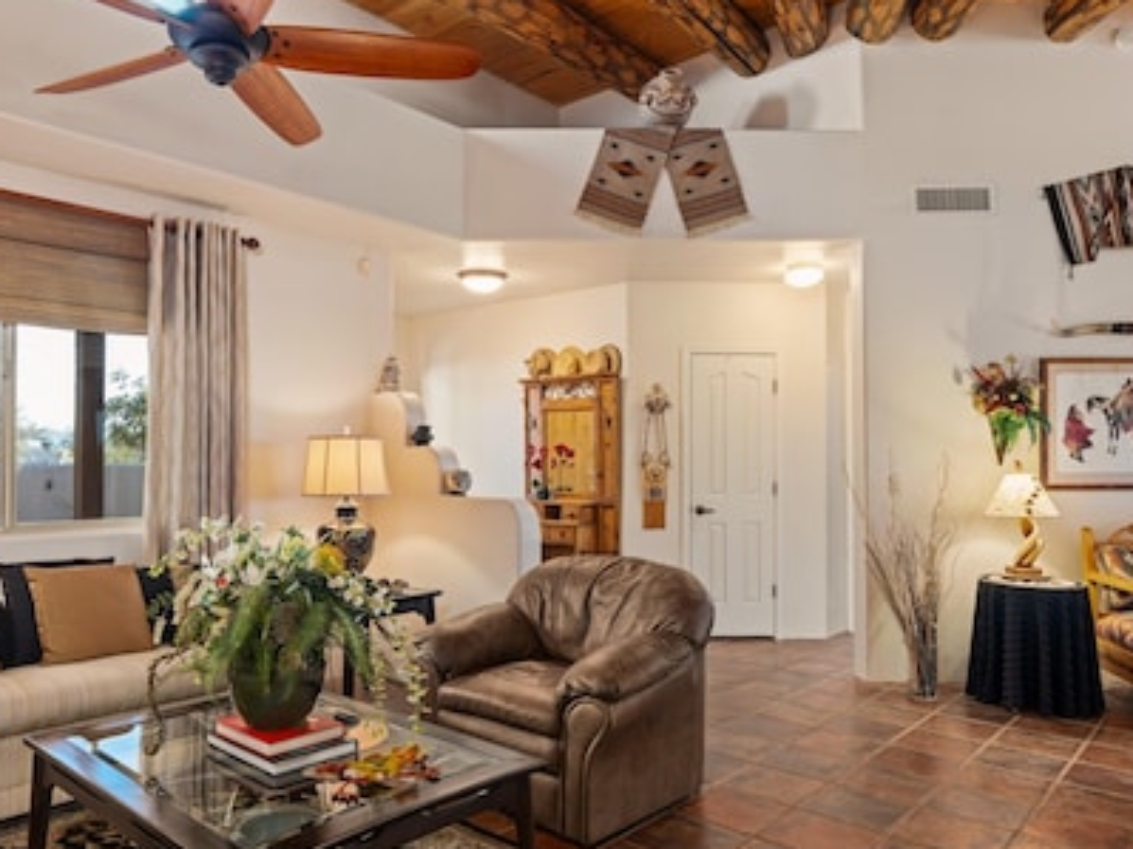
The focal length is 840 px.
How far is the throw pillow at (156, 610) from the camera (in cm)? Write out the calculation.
Opposite edges: (153, 567), (168, 643)
Actual size ≈ 35.6 cm
Size in pixels = √((168 − 153)² + (643 − 567)²) = 77 px
Depth = focal length × actual size ÷ size in pixels = 840 × 35.6 ÷ 77 = 388.4 cm
